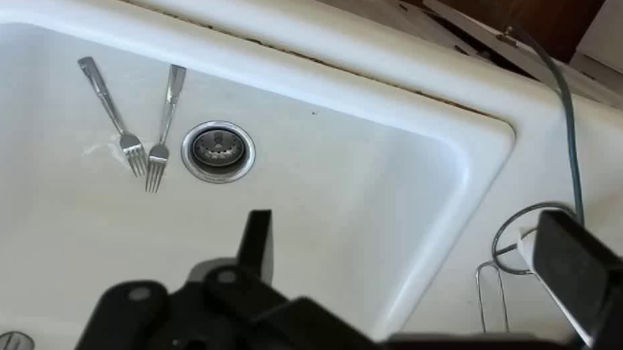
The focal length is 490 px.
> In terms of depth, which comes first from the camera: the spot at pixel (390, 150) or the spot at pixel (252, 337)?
the spot at pixel (252, 337)
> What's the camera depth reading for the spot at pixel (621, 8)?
about 133.3 centimetres
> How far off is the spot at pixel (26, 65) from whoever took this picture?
about 60.0 centimetres
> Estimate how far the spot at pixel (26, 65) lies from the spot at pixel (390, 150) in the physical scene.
about 51.3 centimetres
